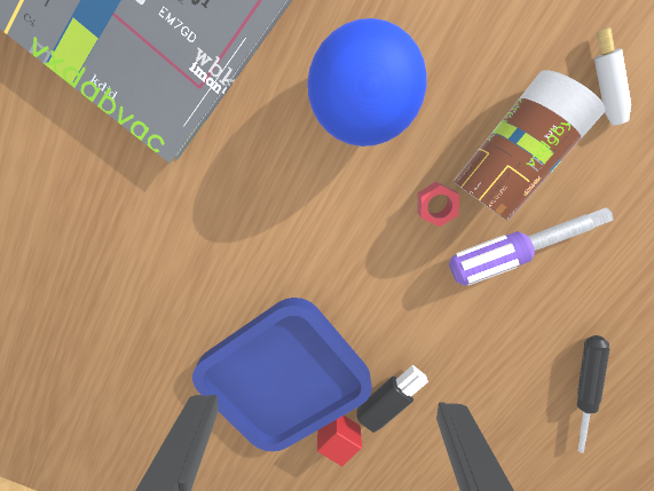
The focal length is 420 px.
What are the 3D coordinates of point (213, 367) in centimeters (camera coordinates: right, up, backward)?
(-7.2, -7.8, -26.4)

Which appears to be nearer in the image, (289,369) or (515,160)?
(515,160)

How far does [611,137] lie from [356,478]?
26.4cm

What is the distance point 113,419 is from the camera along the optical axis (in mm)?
283

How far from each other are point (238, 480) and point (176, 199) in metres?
0.21

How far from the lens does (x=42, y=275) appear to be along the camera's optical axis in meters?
0.25

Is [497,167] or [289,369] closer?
[497,167]

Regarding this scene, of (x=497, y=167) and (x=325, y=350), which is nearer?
(x=497, y=167)

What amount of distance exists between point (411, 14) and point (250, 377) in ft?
0.72

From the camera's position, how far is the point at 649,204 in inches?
9.08

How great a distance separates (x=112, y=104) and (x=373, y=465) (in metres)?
0.28

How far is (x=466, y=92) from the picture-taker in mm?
212

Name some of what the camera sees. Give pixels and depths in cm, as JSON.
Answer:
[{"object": "cube", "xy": [339, 440], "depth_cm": 26.1}, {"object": "tray", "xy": [283, 375], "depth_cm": 26.6}, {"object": "battery", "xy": [530, 142], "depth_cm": 18.9}, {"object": "nut", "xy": [448, 208], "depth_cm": 22.6}, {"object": "ball", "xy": [367, 81], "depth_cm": 16.3}, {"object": "plug", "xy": [391, 398], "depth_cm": 25.7}]

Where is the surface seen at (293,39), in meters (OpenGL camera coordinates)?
(-0.016, 0.098, -0.204)

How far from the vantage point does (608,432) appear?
0.28 metres

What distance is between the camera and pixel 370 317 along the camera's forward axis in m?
0.26

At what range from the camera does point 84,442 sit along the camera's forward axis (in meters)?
0.29

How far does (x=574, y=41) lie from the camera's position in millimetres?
205
